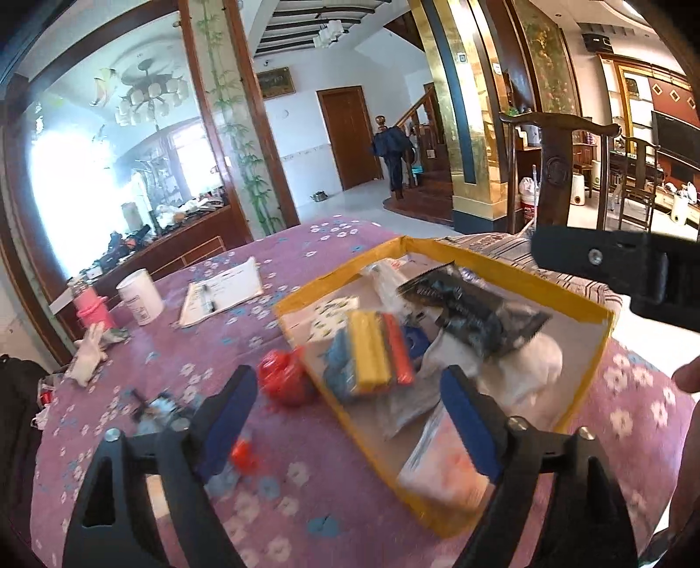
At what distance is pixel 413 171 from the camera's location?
306.9 centimetres

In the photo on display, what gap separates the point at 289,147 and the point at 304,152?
0.947 feet

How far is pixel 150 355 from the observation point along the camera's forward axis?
0.376 meters

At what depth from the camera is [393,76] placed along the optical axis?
4.080 metres

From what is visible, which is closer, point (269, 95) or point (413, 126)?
point (413, 126)

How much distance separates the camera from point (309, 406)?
0.239 meters

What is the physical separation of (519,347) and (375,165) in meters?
5.354

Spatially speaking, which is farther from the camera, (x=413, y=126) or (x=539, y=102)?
(x=413, y=126)

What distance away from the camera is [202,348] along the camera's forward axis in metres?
0.361

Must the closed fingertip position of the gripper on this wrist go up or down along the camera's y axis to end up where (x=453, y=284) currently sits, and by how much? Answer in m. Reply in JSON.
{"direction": "up", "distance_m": 0.044}

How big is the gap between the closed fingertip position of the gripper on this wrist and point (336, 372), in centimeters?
9.9

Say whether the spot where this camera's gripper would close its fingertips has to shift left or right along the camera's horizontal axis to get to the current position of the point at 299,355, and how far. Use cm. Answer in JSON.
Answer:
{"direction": "left", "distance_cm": 4.5}

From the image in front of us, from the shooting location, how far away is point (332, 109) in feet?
13.233

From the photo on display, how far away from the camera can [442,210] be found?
2.461 meters

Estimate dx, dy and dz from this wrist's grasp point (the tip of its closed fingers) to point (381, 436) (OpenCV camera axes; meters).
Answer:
(0.026, 0.077, 0.059)

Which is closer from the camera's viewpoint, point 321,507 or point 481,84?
point 321,507

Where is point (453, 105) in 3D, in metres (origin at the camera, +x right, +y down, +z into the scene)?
(0.801, -1.456, 1.571)

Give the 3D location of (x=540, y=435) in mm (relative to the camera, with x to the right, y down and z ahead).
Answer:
(58, 43, 58)

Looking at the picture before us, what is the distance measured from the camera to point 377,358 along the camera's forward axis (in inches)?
7.81

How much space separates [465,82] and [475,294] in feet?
6.744

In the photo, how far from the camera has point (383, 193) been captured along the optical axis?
3.981 metres

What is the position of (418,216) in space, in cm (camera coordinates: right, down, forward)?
(74.0, -84.4, 271.9)

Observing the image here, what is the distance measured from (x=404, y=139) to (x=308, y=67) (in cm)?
274.6

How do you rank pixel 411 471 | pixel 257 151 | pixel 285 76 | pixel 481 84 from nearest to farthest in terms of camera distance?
pixel 411 471
pixel 257 151
pixel 481 84
pixel 285 76

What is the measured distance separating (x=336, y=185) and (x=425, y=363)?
16.048 feet

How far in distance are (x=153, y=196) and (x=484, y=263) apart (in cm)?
143.7

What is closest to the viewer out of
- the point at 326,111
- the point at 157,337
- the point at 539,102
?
the point at 157,337
